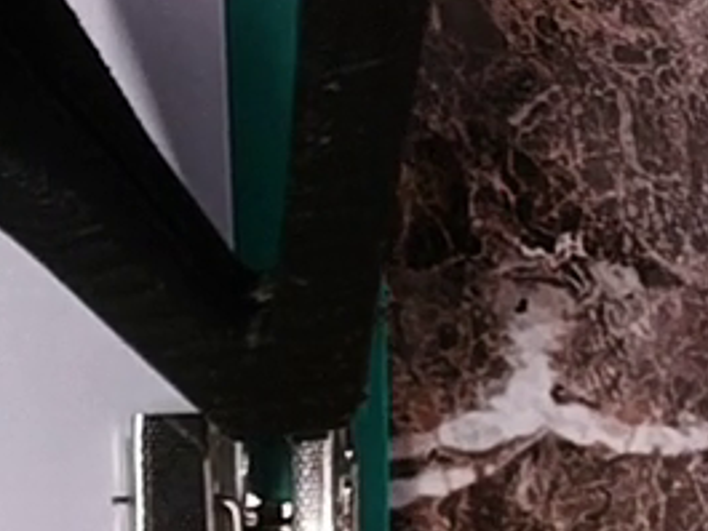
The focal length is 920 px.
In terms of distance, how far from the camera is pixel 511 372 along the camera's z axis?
0.12m

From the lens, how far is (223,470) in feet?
0.34

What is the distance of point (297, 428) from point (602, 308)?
0.05 m

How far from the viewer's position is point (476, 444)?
0.375ft

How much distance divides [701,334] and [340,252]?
6.4cm

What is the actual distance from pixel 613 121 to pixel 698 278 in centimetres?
2.7

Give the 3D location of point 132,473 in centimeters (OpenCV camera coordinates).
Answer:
(-2.6, 2.4, 10.4)

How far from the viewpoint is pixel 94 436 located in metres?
0.11

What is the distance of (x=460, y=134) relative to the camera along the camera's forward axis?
0.13 m

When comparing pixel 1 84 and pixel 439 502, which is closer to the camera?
pixel 1 84

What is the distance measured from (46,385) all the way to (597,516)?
0.07 meters

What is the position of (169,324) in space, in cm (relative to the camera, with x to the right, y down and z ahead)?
(-1.8, 0.6, 8.9)

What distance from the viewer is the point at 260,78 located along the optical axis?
129 millimetres

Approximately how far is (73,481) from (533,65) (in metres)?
0.09

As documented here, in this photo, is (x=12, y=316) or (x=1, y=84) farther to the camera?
(x=12, y=316)

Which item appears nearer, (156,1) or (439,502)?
(439,502)

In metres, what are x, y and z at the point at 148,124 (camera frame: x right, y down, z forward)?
(-0.029, -0.020, 0.125)

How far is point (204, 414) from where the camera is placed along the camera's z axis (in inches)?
3.78

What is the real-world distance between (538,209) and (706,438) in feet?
0.13

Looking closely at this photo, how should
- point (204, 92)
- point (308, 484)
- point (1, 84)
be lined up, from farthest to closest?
point (204, 92) → point (308, 484) → point (1, 84)

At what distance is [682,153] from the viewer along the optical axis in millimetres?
134

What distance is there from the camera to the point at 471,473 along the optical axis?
11.3 cm

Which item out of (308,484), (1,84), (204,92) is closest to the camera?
(1,84)
